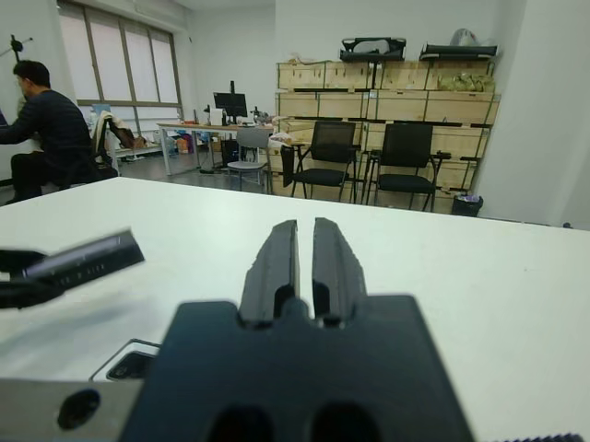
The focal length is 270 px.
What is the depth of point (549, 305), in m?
0.358
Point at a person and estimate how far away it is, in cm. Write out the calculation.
Position in the image: (41, 124)
Edge pixels: (23, 60), (55, 185)
Apparent size = √((55 − 23)² + (185 − 60)²) = 129 px
True size ≈ 82.5 cm
Distance from the camera = focal length × true size ÷ apparent size = 270 × 82.5 ÷ 129 = 172.7 cm
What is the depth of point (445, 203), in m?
2.892
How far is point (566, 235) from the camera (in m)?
0.584
